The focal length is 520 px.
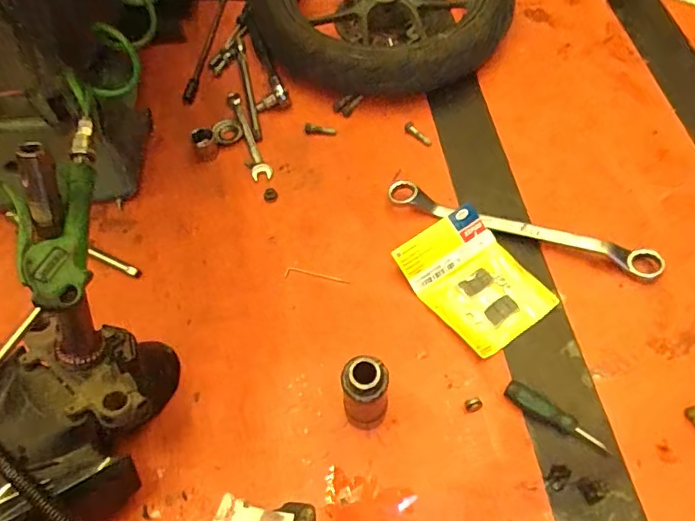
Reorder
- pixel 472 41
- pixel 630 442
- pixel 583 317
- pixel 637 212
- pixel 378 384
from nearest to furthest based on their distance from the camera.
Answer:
pixel 378 384 → pixel 630 442 → pixel 583 317 → pixel 637 212 → pixel 472 41

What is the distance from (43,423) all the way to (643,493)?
26.77 inches

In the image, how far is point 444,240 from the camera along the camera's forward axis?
0.760 m

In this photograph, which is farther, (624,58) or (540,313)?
(624,58)

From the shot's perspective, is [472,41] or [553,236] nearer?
[553,236]

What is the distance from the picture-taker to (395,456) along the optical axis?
64.0 centimetres

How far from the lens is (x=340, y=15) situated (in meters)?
1.020

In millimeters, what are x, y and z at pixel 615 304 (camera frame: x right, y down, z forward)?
(373, 61, 724)

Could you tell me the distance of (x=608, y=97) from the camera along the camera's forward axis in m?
0.915

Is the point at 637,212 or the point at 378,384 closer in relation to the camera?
the point at 378,384

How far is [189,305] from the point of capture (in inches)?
29.88

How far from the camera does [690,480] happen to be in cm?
61.0

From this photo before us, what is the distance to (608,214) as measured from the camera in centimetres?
81.0

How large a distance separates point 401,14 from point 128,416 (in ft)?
2.729

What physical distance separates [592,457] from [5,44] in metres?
0.866

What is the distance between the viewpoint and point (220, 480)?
650mm

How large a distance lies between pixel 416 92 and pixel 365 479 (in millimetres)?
668

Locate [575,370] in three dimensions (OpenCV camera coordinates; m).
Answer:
(0.297, 0.143, 0.677)

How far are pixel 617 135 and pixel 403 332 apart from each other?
0.509 meters

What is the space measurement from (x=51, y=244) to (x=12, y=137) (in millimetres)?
394

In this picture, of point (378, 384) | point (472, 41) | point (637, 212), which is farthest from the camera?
point (472, 41)

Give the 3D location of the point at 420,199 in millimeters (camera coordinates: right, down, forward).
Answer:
(113, -94, 806)

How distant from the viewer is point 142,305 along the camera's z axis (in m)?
0.769
